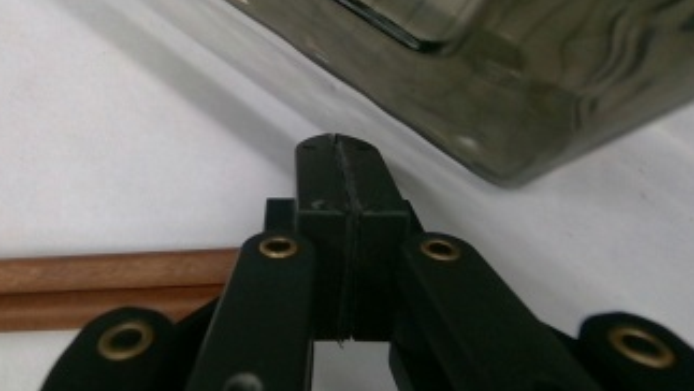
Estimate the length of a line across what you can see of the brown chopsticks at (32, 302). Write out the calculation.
Actual size ~ 1.5 cm
Edge pixels: (31, 258), (34, 328)
Apparent size = sqrt((34 - 31)**2 + (328 - 258)**2) = 70 px
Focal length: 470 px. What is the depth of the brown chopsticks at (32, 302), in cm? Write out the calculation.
Depth = focal length * actual size / apparent size = 470 * 1.5 / 70 = 10.1 cm
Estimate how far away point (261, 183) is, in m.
0.114
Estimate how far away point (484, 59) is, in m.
0.084
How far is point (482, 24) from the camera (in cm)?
7.9
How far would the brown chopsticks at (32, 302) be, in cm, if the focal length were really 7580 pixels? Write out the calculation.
Depth = focal length * actual size / apparent size = 7580 * 1.5 / 70 = 162.4 cm
